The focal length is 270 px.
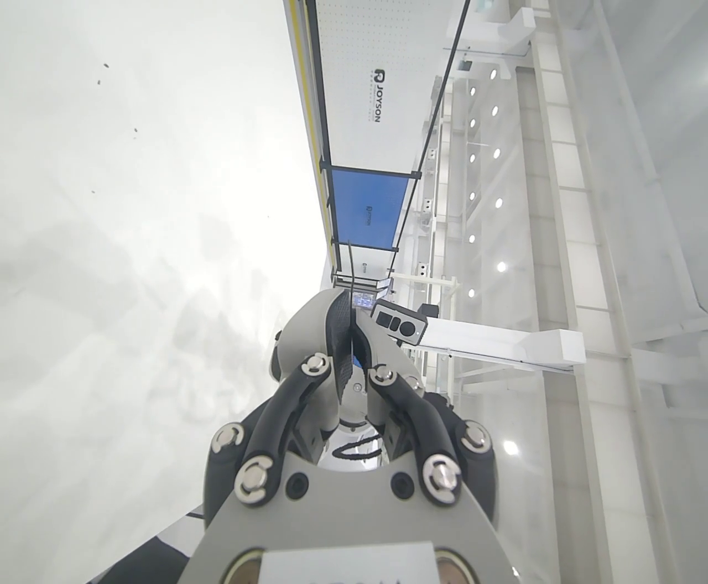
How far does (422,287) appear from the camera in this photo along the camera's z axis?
17.733 feet

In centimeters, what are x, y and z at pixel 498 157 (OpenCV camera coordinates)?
(271.9, -273.4, 450.1)

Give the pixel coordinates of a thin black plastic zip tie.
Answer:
(351, 265)

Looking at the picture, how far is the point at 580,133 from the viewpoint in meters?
3.230

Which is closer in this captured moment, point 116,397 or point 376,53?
point 116,397

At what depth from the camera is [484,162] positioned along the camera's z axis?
474.9 centimetres

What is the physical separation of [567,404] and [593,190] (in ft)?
8.649

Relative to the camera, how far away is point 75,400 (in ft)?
0.466

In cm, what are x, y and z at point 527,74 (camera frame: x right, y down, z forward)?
(301.3, -393.6, 406.2)

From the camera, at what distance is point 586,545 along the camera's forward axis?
2205 millimetres

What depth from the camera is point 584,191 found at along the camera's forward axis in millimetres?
3132

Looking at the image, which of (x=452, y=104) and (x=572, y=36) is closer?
(x=572, y=36)

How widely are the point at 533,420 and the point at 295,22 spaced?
14.245 ft

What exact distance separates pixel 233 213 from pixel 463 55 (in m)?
5.941

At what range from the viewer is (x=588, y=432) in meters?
2.362

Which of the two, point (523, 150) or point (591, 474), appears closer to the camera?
point (591, 474)

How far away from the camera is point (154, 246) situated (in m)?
0.183

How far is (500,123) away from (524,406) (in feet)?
15.855
